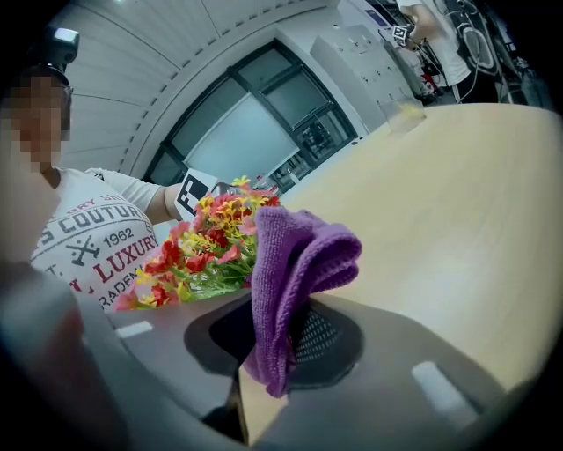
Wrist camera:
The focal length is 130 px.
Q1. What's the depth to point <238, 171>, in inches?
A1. 89.8in.

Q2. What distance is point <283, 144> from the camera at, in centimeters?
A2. 208.8cm.

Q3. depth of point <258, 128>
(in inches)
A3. 77.0in.

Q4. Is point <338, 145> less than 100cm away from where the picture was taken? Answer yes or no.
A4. No.

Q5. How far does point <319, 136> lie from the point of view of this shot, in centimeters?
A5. 200.9cm.

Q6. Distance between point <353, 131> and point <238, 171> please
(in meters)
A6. 2.168m.

